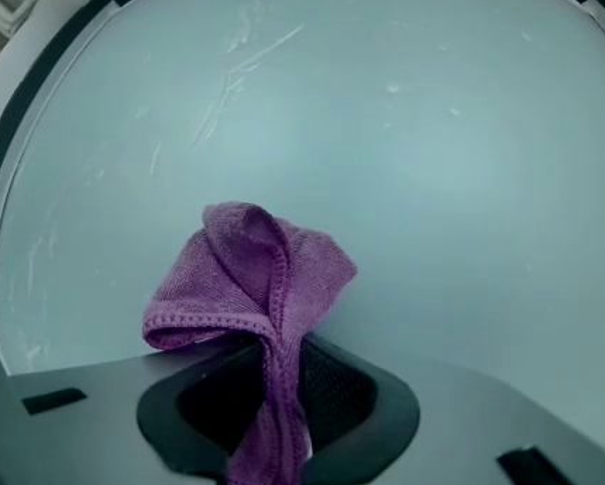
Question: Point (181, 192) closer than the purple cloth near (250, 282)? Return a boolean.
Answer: false

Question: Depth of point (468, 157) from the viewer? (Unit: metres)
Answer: ~0.114 metres

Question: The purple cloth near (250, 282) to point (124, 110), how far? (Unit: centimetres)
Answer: ~28.0 centimetres

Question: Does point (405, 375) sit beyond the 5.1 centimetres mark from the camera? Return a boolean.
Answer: true

